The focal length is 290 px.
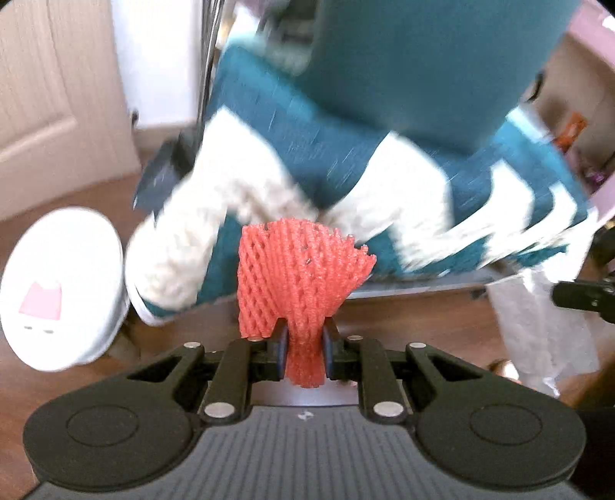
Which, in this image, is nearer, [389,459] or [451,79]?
[389,459]

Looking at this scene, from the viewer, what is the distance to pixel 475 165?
25.0 cm

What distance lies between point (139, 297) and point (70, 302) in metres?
0.21

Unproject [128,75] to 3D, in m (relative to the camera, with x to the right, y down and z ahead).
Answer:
(-0.427, -0.440, 0.499)

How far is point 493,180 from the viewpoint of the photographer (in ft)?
0.82

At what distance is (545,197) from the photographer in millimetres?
272

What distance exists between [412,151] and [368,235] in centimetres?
9.2

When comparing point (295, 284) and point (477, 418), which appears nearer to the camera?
point (477, 418)

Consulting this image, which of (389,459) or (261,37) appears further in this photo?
(261,37)

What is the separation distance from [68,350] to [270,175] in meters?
0.36

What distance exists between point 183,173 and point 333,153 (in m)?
0.54

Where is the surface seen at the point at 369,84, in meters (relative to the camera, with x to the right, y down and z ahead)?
(0.053, -0.137, 0.198)

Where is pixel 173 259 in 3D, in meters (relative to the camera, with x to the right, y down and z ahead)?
(-0.108, 0.003, 0.223)

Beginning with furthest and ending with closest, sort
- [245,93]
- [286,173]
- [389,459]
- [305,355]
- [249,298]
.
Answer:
[245,93], [286,173], [249,298], [305,355], [389,459]

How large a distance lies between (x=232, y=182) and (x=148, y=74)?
59.3 centimetres

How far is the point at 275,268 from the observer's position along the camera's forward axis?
0.15 meters

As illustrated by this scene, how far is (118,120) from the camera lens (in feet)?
1.67

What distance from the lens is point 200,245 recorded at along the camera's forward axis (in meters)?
0.23

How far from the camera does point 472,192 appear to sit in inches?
9.47

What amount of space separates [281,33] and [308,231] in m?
0.35

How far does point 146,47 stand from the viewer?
45.1cm

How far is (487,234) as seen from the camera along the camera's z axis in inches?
11.88

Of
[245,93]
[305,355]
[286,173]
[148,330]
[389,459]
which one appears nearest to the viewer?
[389,459]
